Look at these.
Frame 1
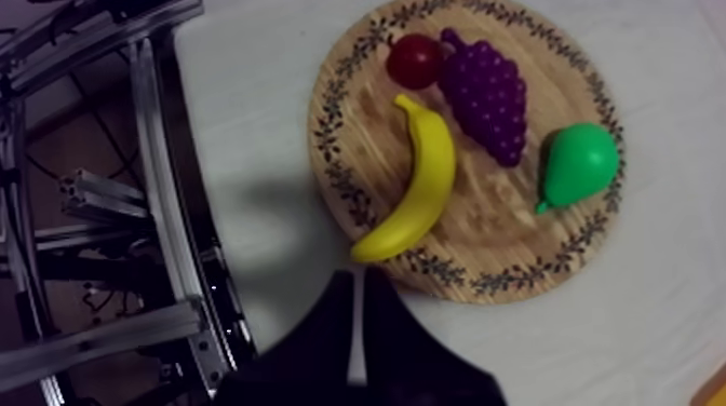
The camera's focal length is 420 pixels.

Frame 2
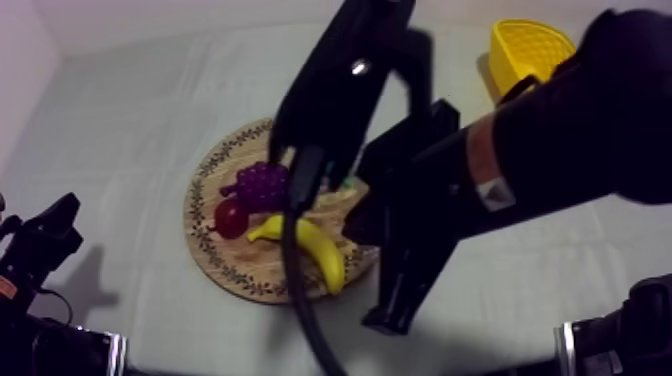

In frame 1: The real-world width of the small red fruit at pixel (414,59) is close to 4.5 cm.
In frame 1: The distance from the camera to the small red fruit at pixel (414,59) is 33.3 cm.
